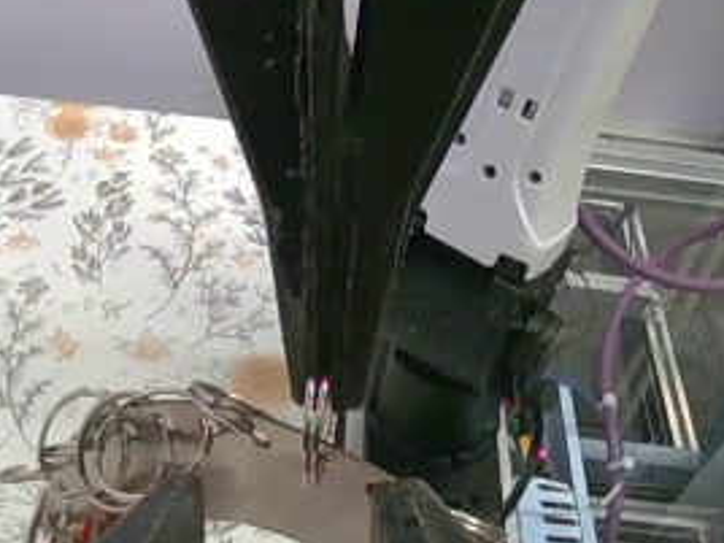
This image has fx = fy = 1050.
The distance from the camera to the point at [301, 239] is 14 centimeters.
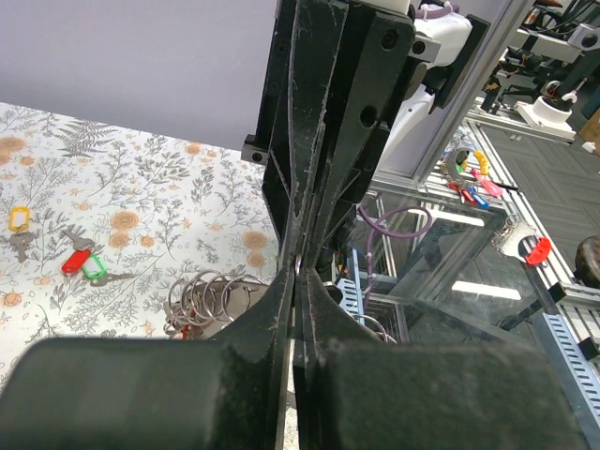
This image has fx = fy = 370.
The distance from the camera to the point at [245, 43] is 65 centimeters.
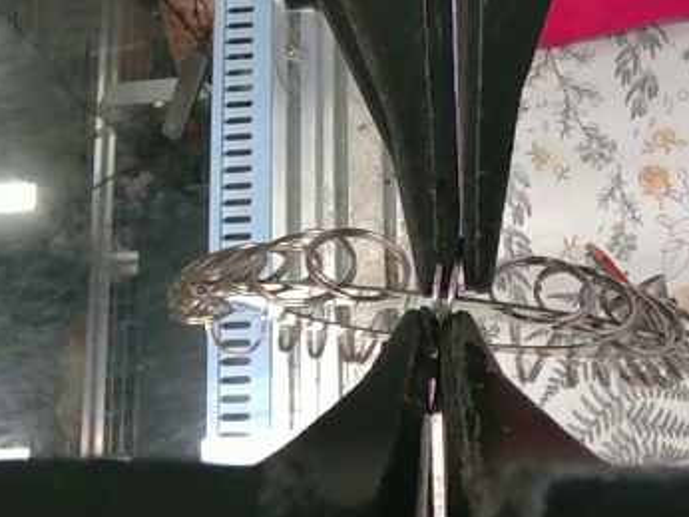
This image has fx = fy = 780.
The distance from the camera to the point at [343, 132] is 49 centimeters.
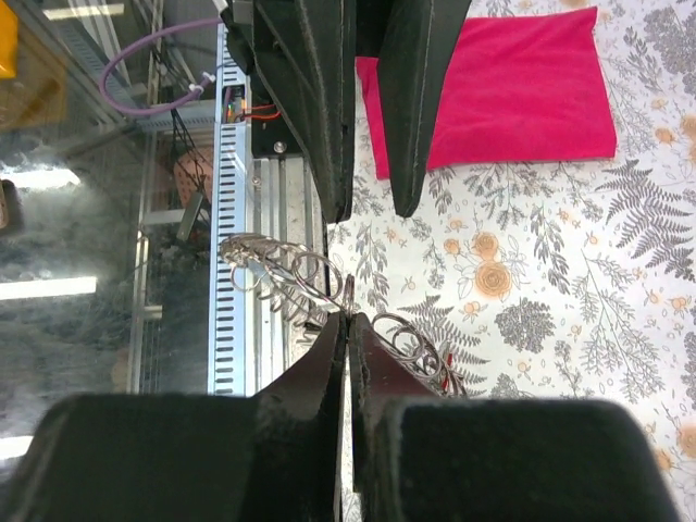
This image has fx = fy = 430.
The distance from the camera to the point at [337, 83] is 12 centimeters.
